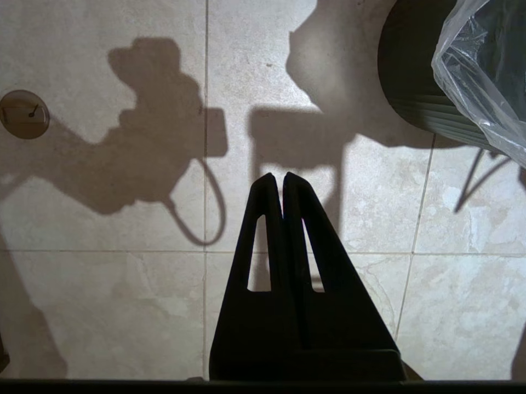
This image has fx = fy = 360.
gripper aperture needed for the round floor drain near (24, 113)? 0.059 metres
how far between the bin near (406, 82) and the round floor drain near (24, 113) 0.446 metres
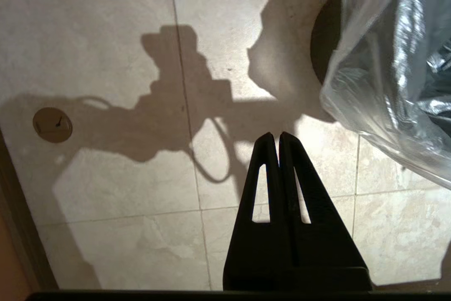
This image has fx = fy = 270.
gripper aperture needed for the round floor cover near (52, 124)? 0.060 metres
